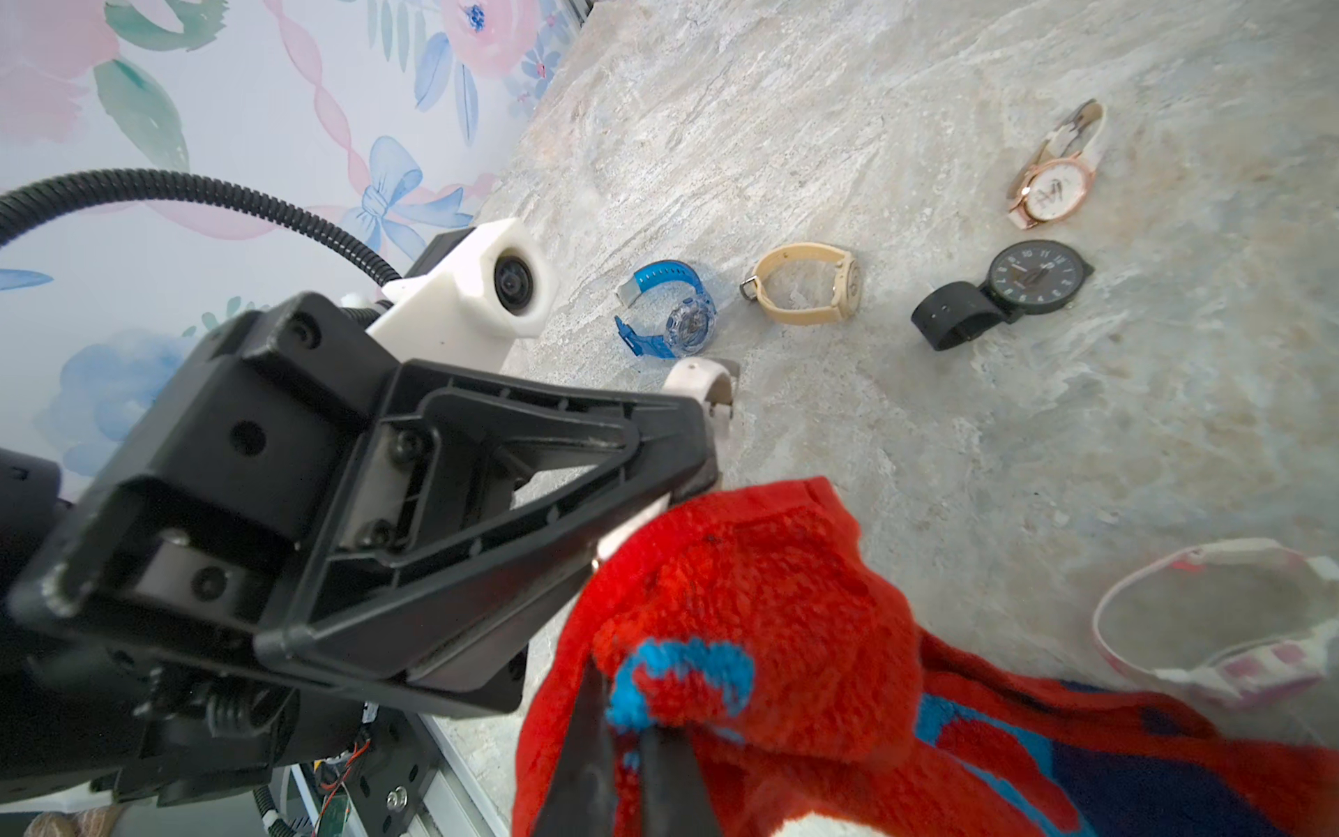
<question>To check whether a tray fits between them, you run a ruler from the black watch located at (1039, 271) toward the tan watch located at (806, 251). Which way in the picture does it point, right or left?</question>
<answer>left</answer>
<question>In the camera image, which one lacks the other on its left side: the blue watch located at (690, 323) or the black watch located at (1039, 271)?</question>
<answer>the blue watch</answer>
